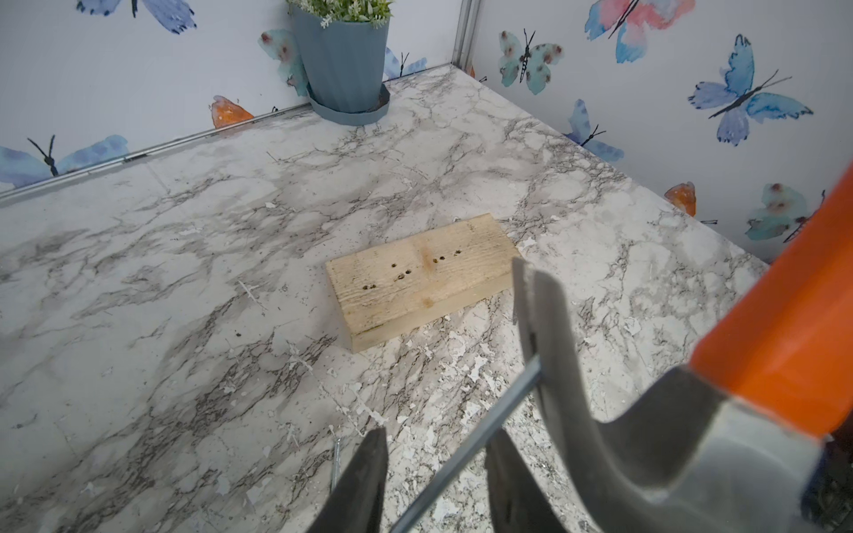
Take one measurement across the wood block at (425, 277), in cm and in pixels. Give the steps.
Physical size ≈ 19.9 cm
Endpoints: (338, 308), (515, 247)
Size in the image = √((515 - 338)² + (308 - 247)²) = 187 px
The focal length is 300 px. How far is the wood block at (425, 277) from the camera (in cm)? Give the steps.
Distance = focal length × physical size / size in the image = 300 × 19.9 / 187 = 31.9 cm
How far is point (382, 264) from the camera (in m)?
0.296
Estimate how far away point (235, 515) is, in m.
0.210
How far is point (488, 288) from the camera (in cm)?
32.6
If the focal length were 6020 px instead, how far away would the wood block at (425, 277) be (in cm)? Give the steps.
Distance = focal length × physical size / size in the image = 6020 × 19.9 / 187 = 640.6 cm
